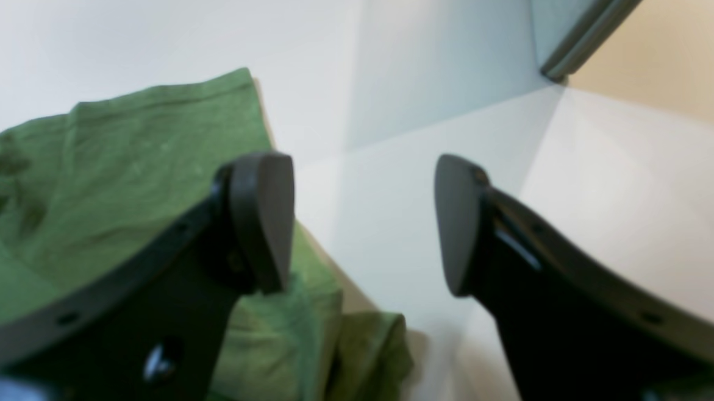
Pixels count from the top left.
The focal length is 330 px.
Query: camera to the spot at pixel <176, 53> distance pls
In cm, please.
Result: The distance between the lens and the spot at pixel <176, 53> is 24.7 centimetres.
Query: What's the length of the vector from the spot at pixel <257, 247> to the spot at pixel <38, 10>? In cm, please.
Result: From the spot at pixel <257, 247> to the spot at pixel <38, 10> it is 31.0 centimetres.
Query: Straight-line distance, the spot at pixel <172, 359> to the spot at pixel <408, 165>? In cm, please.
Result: Going straight from the spot at pixel <172, 359> to the spot at pixel <408, 165> covers 18.6 centimetres.
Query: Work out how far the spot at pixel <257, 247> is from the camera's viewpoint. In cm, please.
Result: The spot at pixel <257, 247> has a depth from the camera of 8.6 centimetres.
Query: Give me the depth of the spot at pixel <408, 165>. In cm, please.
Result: The spot at pixel <408, 165> sits 23.0 centimetres from the camera.
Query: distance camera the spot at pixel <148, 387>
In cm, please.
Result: The camera is separated from the spot at pixel <148, 387> by 6.2 centimetres.
